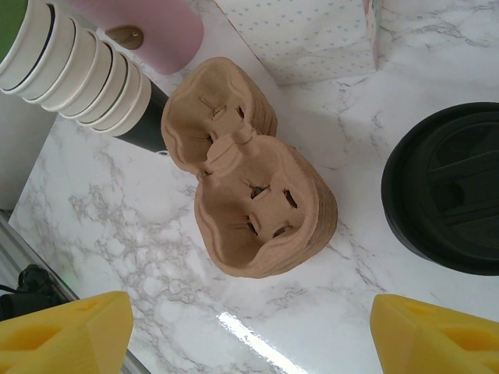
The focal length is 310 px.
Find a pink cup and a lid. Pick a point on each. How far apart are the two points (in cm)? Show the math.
Pink cup: at (168, 29), depth ≈ 40.6 cm
Lid: at (440, 175), depth ≈ 14.8 cm
Gap across the image ≈ 28.8 cm
Depth gap = 40.6 - 14.8 = 25.8 cm
Straight-line distance = √(gap across the image² + depth gap²) = √(28.8² + 25.8²) = 38.7 cm
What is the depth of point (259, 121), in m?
0.274
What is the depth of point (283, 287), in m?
0.306
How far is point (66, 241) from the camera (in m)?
0.497
